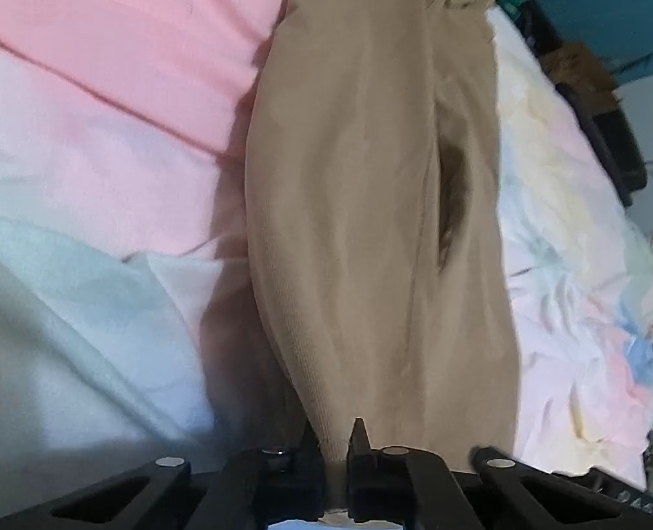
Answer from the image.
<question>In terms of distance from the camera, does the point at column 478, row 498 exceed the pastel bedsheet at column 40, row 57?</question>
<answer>no</answer>
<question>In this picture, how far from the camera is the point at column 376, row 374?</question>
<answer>18.4 cm</answer>
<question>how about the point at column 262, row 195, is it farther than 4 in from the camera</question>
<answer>yes</answer>
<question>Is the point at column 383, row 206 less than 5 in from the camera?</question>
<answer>no</answer>
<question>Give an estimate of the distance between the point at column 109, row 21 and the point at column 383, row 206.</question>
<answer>15.1 cm</answer>
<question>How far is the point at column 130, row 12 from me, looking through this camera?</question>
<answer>17.3 cm</answer>
